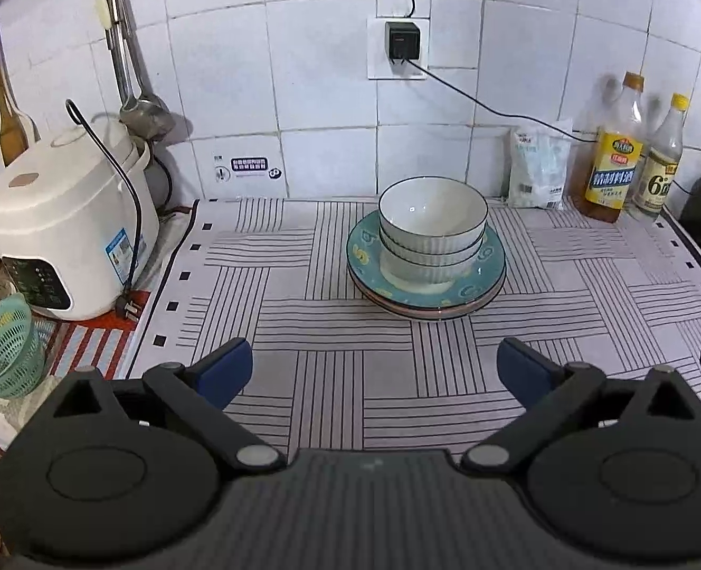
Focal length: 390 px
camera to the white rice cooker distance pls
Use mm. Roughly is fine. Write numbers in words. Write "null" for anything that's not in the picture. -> Three hundred forty-four millimetres
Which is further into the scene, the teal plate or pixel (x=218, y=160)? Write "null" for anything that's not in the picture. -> Pixel (x=218, y=160)
